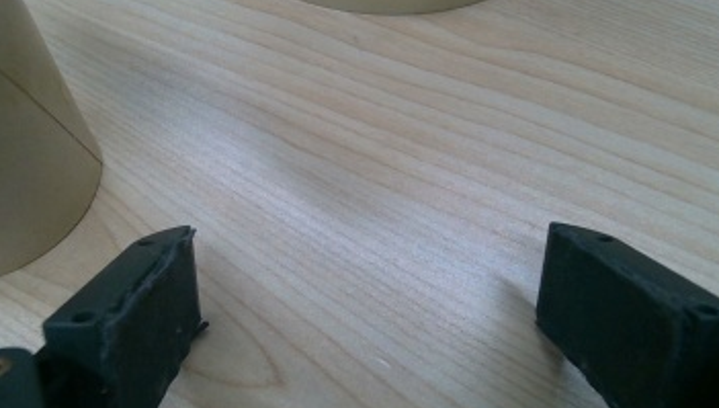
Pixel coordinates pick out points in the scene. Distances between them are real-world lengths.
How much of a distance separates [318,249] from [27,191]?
6.5 cm

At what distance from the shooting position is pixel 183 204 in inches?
4.49

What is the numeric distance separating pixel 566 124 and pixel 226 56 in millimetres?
107

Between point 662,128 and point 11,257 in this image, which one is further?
point 662,128

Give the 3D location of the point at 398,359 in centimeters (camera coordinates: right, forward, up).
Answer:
(0.8, 9.7, -3.4)

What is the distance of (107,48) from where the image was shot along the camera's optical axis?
14.3cm

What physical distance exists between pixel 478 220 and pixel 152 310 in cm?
8.1

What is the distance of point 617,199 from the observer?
123 millimetres

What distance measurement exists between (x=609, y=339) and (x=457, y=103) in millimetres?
84

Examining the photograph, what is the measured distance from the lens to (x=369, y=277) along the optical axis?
0.350ft

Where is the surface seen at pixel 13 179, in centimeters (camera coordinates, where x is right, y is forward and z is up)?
(-7.0, 8.5, 0.5)

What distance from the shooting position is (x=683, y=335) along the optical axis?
0.197 feet

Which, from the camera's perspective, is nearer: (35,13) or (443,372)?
(443,372)

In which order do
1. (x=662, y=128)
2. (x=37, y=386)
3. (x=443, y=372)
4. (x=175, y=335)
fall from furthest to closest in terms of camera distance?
(x=662, y=128) → (x=443, y=372) → (x=175, y=335) → (x=37, y=386)

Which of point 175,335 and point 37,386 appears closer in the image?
point 37,386

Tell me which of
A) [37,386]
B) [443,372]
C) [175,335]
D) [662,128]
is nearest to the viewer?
[37,386]

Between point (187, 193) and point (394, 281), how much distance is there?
5.9cm

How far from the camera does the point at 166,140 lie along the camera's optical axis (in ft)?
0.409

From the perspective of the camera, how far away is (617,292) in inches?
2.78

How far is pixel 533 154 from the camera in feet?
0.423

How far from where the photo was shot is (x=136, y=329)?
0.197 ft

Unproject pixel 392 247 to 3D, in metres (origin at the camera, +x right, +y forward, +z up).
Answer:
(0.008, 0.111, -0.011)

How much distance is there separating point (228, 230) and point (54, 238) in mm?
42
